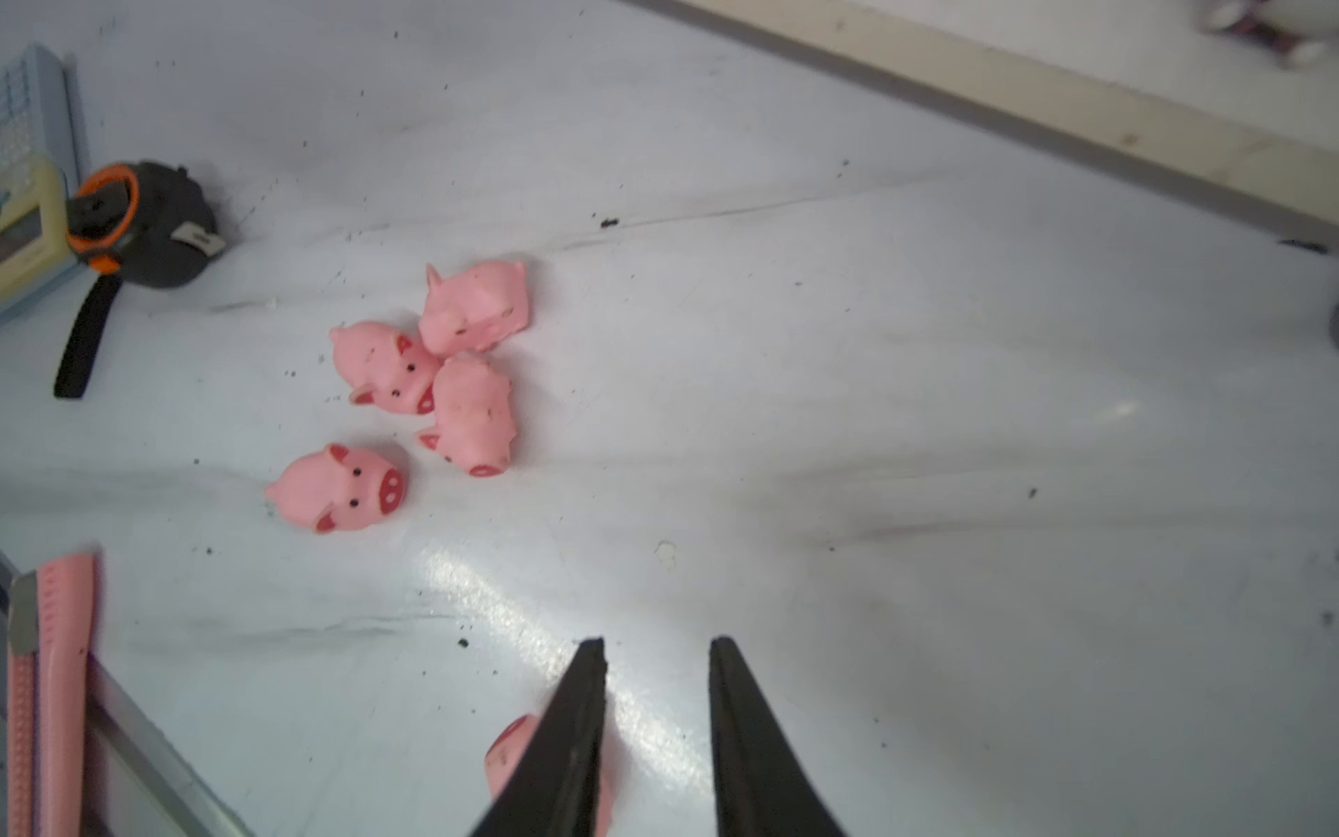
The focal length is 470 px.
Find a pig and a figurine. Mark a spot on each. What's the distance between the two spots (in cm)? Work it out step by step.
Pig: at (341, 486), depth ≈ 18.4 cm
Figurine: at (476, 309), depth ≈ 18.6 cm
Offset in the image plane ≈ 8.4 cm
Depth offset = 18.6 − 18.4 = 0.2 cm
Total distance = √(offset in the image plane² + depth offset²) = √(8.4² + 0.2²) = 8.4 cm
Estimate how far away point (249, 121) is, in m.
0.27
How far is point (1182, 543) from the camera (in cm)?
14.8
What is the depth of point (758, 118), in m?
0.21
